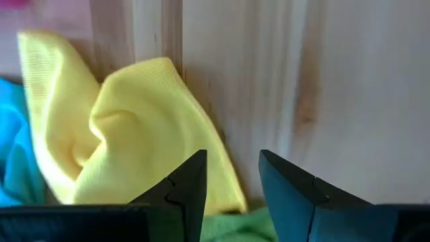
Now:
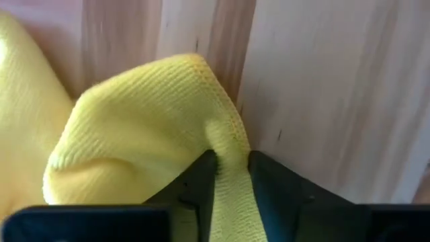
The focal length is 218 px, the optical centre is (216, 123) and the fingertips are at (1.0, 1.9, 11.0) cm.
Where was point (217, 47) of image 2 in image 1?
[166, 38]
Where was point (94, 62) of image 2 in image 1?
[101, 53]
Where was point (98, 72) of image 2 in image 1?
[104, 59]
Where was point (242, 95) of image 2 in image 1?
[184, 67]
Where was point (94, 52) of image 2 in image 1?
[100, 48]
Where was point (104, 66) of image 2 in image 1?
[107, 55]
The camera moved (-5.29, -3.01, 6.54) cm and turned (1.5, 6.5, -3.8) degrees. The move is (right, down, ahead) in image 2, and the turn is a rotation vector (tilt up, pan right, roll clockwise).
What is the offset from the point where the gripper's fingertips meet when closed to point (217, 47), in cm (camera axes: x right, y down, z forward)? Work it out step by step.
In image 1: (166, 38)
Lens distortion: small
With the camera's turn undone = (166, 38) rotated by (-1.5, -6.5, 3.8) degrees = (146, 38)
Parallax in x = 146 − 217 = -71 px
Pixels from centre = 146 − 216 = -70 px
Depth = (focal length × move right − pixels from centre × move ahead) / parallax = (218 × (-5.29) − (-70) × 6.54) / (-71) = (-1153.22 − (-457.8)) / (-71) = -695.42 / (-71) = 9.8 cm
Right of the camera = (x − centre x) × depth / focal length = (217 − 216) × 9.8 / 218 = 0.0 cm
Down from the camera = (y − centre y) × depth / focal length = (47 − 123) × 9.8 / 218 = -3.4 cm
From the fingertips = (right, down, depth) − fingertips = (0.0, -3.4, 9.8) − (1.0, 1.9, 11.0) = (-1.0, -5.3, -1.2) cm
Between the fingers? no
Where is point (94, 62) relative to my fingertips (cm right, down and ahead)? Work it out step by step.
In image 1: (101, 53)
Lens distortion: small
With the camera's turn undone = (101, 53) rotated by (-1.5, -6.5, 3.8) degrees = (74, 46)
Parallax in x = 74 − 94 = -20 px
Pixels from centre = 74 − 216 = -142 px
Depth = (focal length × move right − pixels from centre × move ahead) / parallax = (218 × (-5.29) − (-142) × 6.54) / (-20) = (-1153.22 − (-928.68)) / (-20) = -224.54 / (-20) = 11.2 cm
Right of the camera = (x − centre x) × depth / focal length = (94 − 216) × 11.2 / 218 = -6.3 cm
Down from the camera = (y − centre y) × depth / focal length = (62 − 123) × 11.2 / 218 = -3.1 cm
From the fingertips = (right, down, depth) − fingertips = (-6.3, -3.1, 11.2) − (1.0, 1.9, 11.0) = (-7.3, -5.0, 0.2) cm
Between the fingers? no
